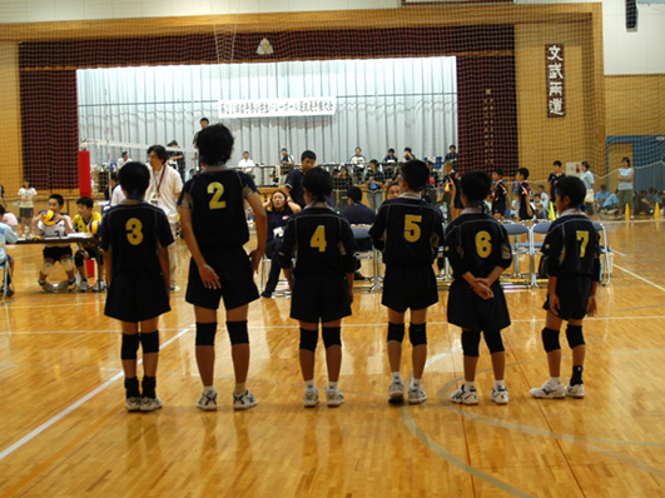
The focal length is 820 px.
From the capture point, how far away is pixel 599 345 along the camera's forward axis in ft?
21.5

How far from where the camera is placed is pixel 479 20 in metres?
21.9

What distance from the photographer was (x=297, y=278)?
4.91m

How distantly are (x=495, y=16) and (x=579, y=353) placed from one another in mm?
18170

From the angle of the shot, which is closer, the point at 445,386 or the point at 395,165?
the point at 445,386

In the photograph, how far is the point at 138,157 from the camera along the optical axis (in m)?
25.9

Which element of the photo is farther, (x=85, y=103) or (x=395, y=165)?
(x=85, y=103)

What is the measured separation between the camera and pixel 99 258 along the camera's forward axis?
10946 mm

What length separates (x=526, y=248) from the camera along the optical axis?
37.6 ft

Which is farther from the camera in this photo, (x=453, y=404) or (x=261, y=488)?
(x=453, y=404)

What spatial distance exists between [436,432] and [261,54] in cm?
1945

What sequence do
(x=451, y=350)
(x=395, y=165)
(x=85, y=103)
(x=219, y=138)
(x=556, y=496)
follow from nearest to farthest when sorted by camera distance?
1. (x=556, y=496)
2. (x=219, y=138)
3. (x=451, y=350)
4. (x=395, y=165)
5. (x=85, y=103)

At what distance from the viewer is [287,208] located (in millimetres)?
9720

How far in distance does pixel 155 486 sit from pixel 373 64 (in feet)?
76.1

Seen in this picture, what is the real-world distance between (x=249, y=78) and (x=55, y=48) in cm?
583

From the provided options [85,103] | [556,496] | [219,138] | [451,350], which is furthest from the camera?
[85,103]

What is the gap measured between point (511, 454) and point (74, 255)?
8.77 metres

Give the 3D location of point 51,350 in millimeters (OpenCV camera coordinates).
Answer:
(-2408, 876, 7052)

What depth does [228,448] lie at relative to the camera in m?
4.20

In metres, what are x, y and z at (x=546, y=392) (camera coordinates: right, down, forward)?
(1.31, 0.88, 5.02)

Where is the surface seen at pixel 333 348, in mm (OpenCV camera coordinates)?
(7, 591, 4884)

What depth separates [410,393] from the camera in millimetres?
4985

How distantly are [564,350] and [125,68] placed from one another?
21945mm
